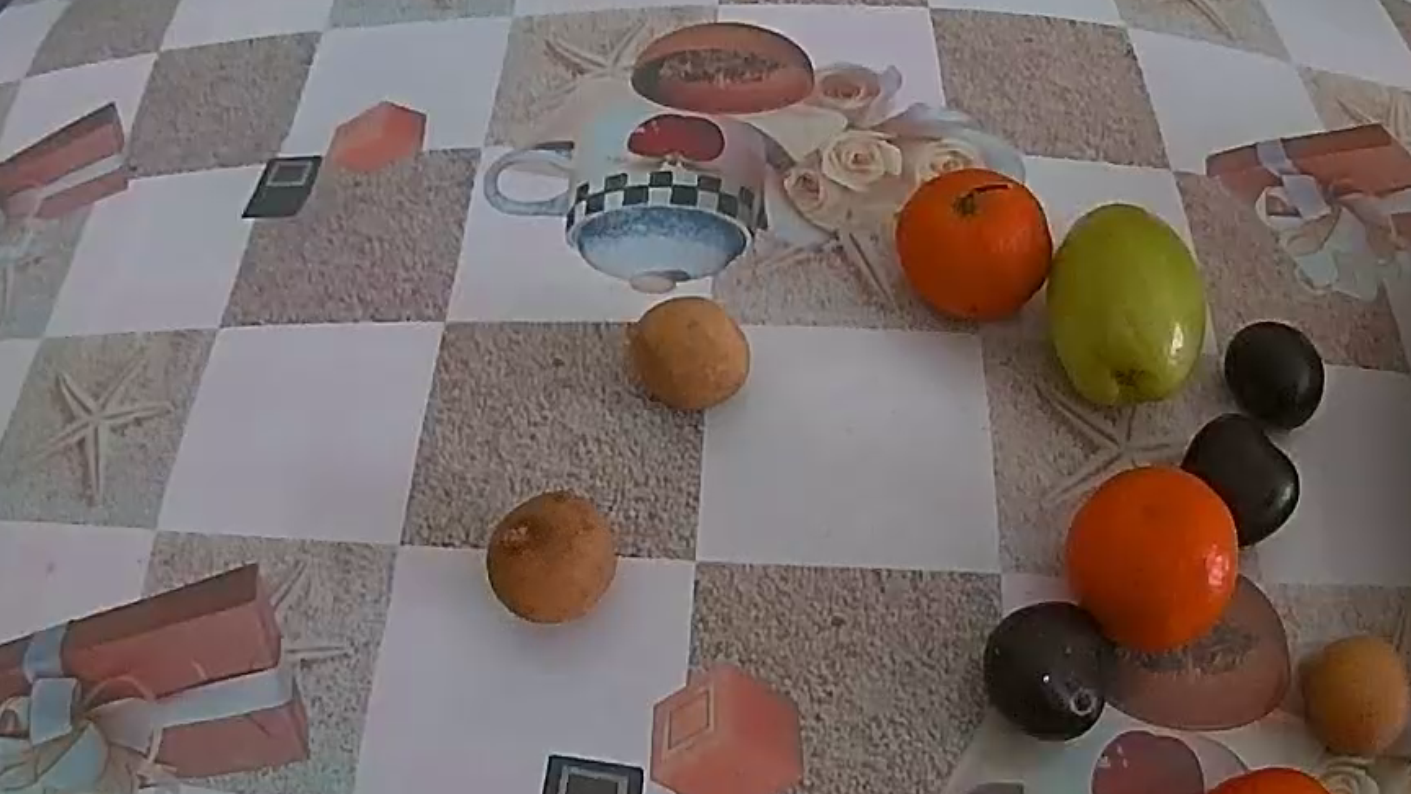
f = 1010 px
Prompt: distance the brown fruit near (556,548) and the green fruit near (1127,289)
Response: 13.4 centimetres

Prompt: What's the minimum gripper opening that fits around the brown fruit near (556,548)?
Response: 2.7 centimetres

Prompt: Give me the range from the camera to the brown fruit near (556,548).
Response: 19.7 centimetres

